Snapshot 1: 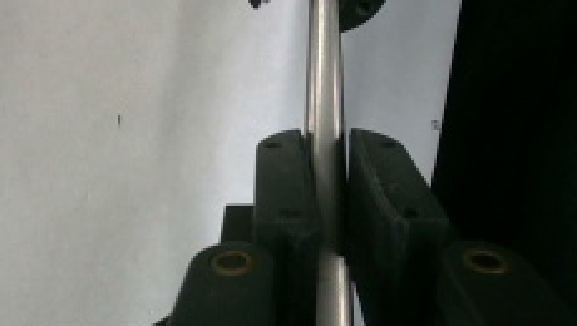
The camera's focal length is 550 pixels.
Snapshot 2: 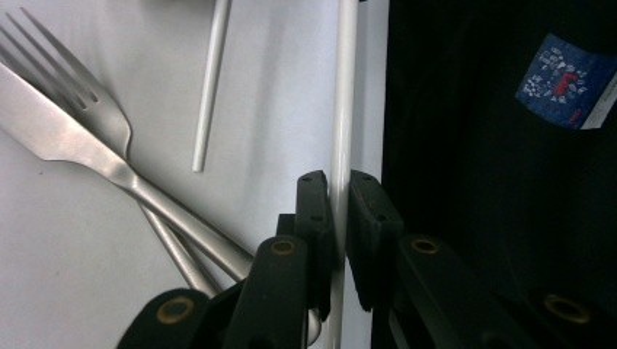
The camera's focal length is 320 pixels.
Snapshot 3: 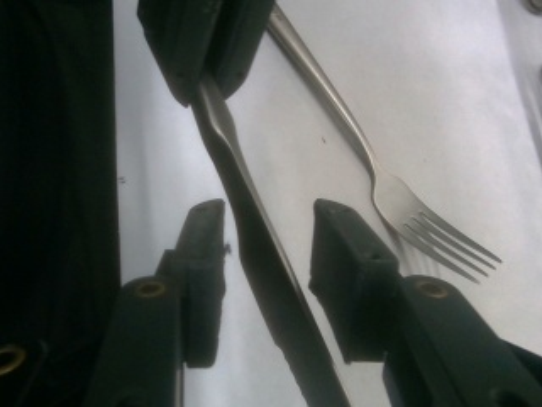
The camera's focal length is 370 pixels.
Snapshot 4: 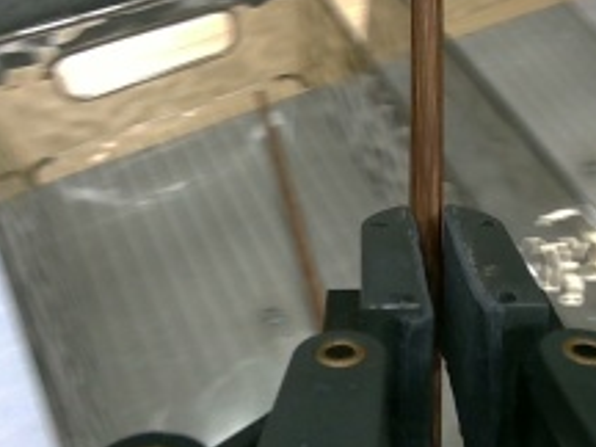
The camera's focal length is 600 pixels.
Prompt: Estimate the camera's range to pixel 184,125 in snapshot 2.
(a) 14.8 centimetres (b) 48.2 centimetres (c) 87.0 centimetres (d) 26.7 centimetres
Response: a

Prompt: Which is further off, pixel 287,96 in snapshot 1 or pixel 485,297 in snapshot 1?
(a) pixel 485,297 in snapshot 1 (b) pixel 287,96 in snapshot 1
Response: b

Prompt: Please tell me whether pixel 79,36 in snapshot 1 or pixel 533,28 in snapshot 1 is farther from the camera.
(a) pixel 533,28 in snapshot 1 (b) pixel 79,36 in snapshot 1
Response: a

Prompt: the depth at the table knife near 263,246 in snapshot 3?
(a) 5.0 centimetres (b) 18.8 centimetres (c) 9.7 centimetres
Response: c

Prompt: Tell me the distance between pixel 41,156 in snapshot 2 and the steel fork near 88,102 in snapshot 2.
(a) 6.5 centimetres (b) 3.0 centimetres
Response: b

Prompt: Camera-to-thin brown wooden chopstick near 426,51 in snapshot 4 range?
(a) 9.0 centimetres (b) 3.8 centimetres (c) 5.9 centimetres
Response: a

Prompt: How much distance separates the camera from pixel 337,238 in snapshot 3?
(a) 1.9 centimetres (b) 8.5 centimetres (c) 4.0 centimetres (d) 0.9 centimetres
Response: b

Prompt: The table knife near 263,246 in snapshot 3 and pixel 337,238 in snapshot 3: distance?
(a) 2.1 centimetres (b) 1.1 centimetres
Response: a

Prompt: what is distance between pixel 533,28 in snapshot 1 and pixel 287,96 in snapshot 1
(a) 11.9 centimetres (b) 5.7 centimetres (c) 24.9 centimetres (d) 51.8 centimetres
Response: a

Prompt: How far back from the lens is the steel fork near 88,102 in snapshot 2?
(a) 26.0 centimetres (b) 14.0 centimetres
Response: b

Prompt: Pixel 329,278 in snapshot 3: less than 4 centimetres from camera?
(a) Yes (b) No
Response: b

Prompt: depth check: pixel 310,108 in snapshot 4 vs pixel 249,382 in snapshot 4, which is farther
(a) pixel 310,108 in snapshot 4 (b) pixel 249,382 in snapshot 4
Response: a

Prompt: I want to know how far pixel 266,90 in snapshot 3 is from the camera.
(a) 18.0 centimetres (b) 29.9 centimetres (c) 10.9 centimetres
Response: a

